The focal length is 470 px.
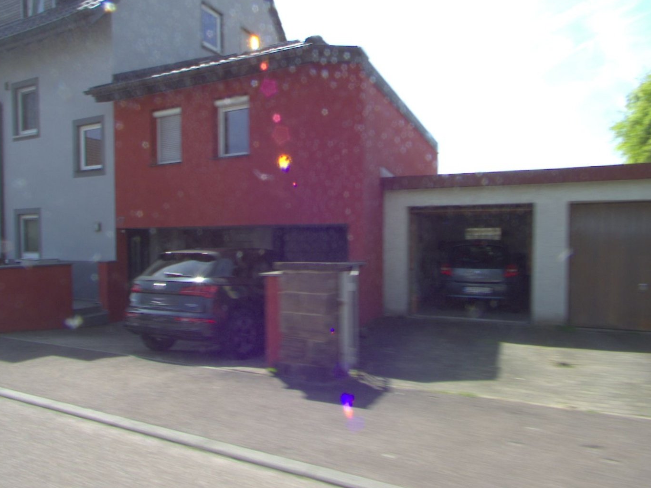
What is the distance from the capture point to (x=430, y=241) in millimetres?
12973

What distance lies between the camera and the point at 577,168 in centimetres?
793

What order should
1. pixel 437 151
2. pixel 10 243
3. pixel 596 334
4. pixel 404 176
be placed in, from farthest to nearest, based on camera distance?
pixel 437 151, pixel 10 243, pixel 404 176, pixel 596 334

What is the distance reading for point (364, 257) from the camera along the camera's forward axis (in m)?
8.20

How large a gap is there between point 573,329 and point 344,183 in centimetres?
460

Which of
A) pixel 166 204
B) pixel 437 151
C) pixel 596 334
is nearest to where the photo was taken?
pixel 596 334

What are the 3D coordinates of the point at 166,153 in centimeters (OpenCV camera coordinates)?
(-360, -197, 1050)

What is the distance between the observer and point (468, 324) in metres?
8.77

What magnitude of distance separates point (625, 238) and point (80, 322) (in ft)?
35.2

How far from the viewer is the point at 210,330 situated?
6333 mm

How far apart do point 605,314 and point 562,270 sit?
102 cm

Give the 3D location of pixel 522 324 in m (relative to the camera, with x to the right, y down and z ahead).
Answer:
(3.59, 1.42, 8.66)

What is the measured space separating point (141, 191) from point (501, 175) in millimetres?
7570

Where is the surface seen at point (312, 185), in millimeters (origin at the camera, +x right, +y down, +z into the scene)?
(-246, -1025, 8617)

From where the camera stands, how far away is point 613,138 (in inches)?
552

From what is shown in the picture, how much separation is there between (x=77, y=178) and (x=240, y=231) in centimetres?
421

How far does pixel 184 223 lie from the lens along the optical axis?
9969 millimetres

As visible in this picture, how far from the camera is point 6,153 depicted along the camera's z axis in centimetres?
1269

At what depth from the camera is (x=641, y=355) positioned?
260 inches

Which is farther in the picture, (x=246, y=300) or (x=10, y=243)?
(x=10, y=243)

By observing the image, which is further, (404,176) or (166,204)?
(404,176)

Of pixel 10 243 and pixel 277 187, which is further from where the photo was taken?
pixel 10 243

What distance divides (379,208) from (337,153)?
1.41 metres
